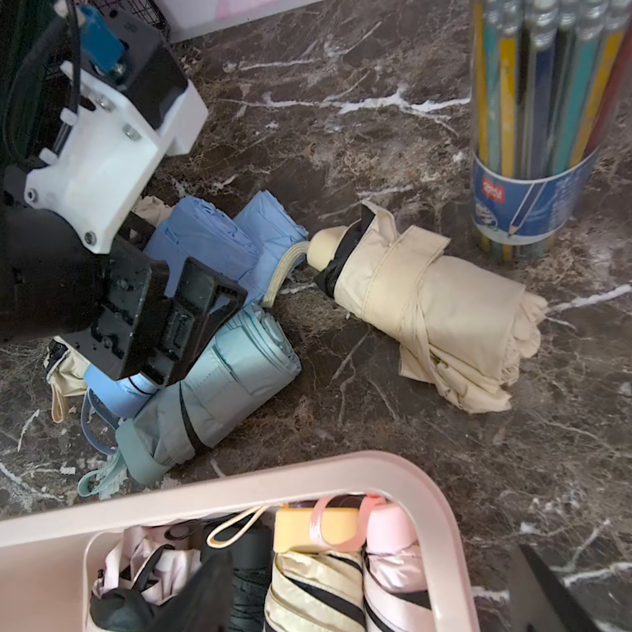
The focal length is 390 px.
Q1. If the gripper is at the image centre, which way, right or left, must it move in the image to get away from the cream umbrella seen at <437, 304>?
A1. left

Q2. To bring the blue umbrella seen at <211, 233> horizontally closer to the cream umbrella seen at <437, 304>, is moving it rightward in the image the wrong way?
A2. no

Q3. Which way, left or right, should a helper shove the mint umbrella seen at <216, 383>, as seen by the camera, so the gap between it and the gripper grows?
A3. left

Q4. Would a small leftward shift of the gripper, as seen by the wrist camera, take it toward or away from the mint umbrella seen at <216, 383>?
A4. toward

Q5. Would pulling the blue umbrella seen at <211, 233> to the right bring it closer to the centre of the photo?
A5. yes

